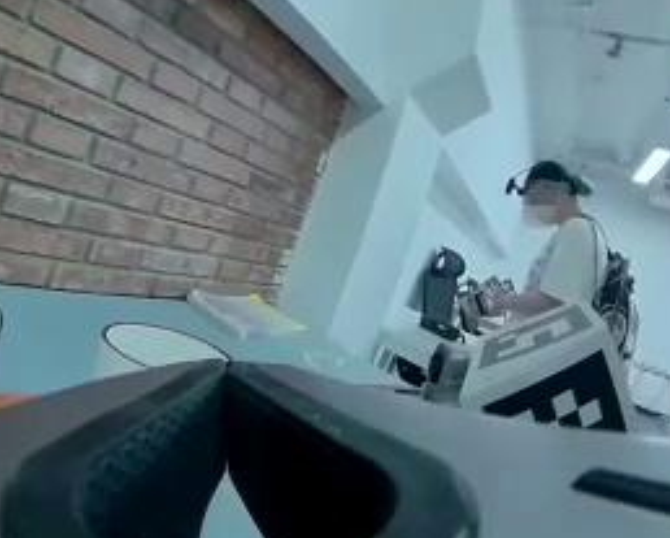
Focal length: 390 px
> Could you estimate how far the spot at x=406, y=219 is from the camera, in meters? Answer in a sentence.
I'd estimate 1.32 m.
> Hey, which is nearer the camera, the spot at x=429, y=154 or the spot at x=533, y=48? Tell me briefly.
The spot at x=429, y=154, it seems.
> Which is the far one, the spot at x=120, y=115 or the spot at x=364, y=172? Tell me briefly.
Looks like the spot at x=364, y=172.
> What is the depth value of the spot at x=320, y=214, in meters? Answer in a sentence.
The camera is 1.15 m from the spot at x=320, y=214.
> Depth estimate for the spot at x=499, y=154, please. I need it in meters. Tell me briefly.
Roughly 2.76 m from the viewpoint.
> what is distance between the spot at x=533, y=48 and the spot at x=429, y=154
I need it in meters. Tell me briefly.
About 2.65 m apart.
> Kindly provide the distance between the spot at x=320, y=214 and the spot at x=364, y=172. I need it in meters. Tell me briefly.
Straight line: 0.17 m.
